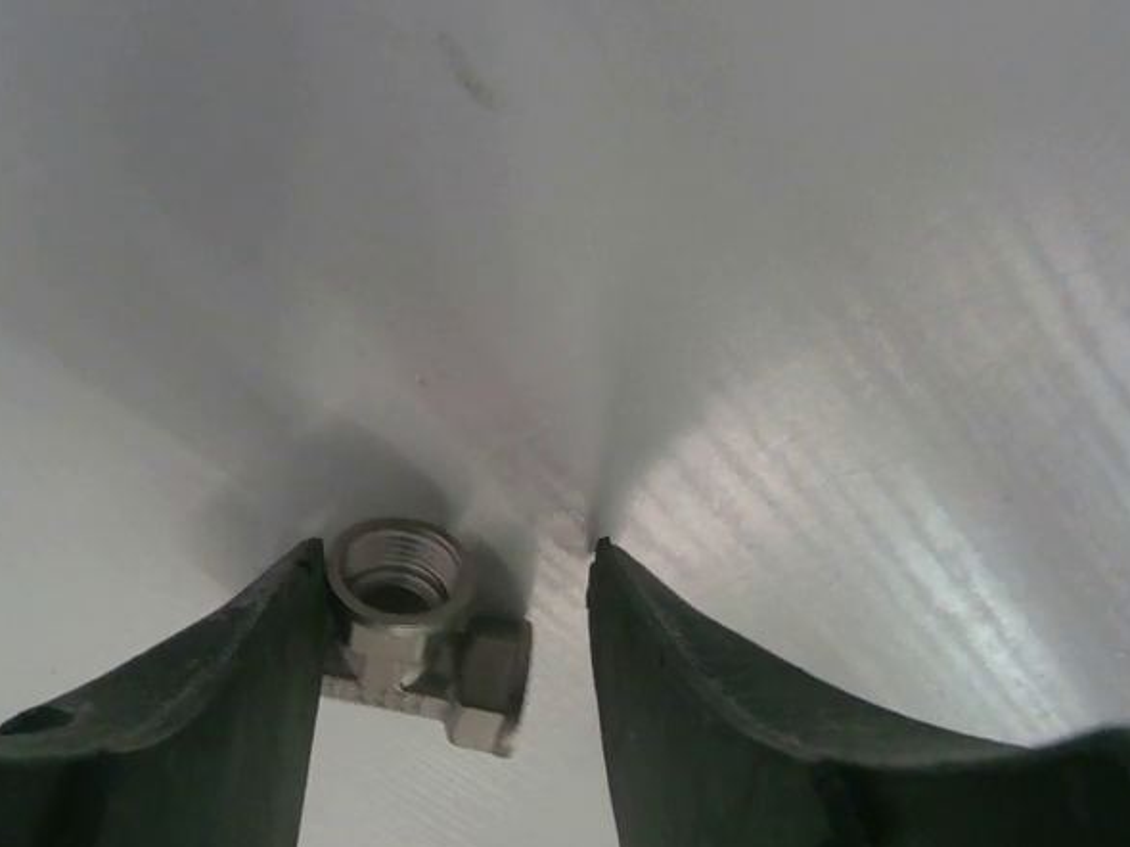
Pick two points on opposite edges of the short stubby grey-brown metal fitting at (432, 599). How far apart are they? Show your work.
True size ≈ 3.4 cm
Endpoints: (406, 711), (448, 534)
Apparent size = √((448 − 406)² + (711 − 534)²) = 182 px
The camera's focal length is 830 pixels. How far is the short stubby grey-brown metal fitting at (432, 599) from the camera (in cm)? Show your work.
Distance from the camera = focal length × true size / apparent size = 830 × 3.4 / 182 = 15.5 cm
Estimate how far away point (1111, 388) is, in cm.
12.5
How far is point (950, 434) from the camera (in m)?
0.133
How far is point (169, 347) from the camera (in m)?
0.139
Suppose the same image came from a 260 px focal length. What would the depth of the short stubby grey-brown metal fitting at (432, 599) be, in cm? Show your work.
Distance from the camera = focal length × true size / apparent size = 260 × 3.4 / 182 = 4.9 cm
